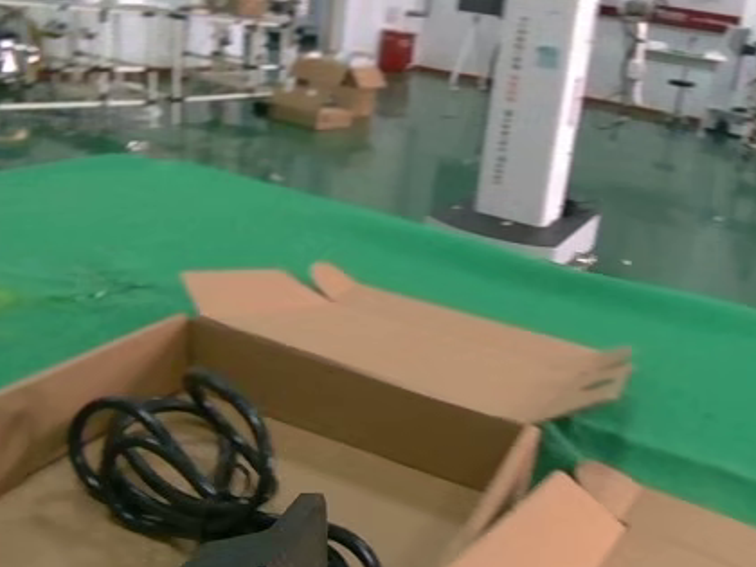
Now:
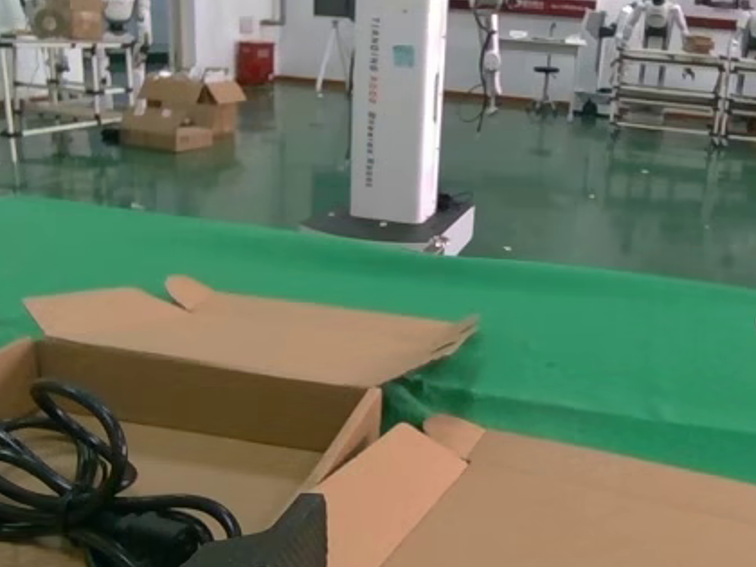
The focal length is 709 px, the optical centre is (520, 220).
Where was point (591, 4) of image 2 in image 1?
[735, 20]
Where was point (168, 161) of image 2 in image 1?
[308, 137]
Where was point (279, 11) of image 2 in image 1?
[425, 4]
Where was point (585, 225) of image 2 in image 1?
[708, 248]
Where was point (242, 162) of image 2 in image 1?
[374, 146]
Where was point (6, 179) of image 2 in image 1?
[166, 139]
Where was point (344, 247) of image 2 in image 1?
[487, 252]
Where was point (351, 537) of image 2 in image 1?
out of view
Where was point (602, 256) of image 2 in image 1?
[723, 283]
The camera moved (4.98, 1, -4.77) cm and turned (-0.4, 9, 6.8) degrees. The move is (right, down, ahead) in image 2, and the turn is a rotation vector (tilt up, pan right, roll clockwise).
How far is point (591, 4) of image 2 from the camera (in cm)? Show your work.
In image 1: (735, 20)
Lens distortion: small
With the camera's turn undone = (735, 20) rotated by (0.4, -9, -6.8) degrees = (594, 4)
Parallax in x = 594 - 591 = 3 px, too small to triangulate
Depth by eye ≈ 655.1 cm
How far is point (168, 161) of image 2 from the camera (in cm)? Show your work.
In image 1: (308, 137)
Lens distortion: small
With the camera's turn undone = (308, 137) rotated by (0.4, -9, -6.8) degrees = (170, 161)
Parallax in x = 170 - 168 = 2 px, too small to triangulate
Depth by eye ≈ 441.1 cm
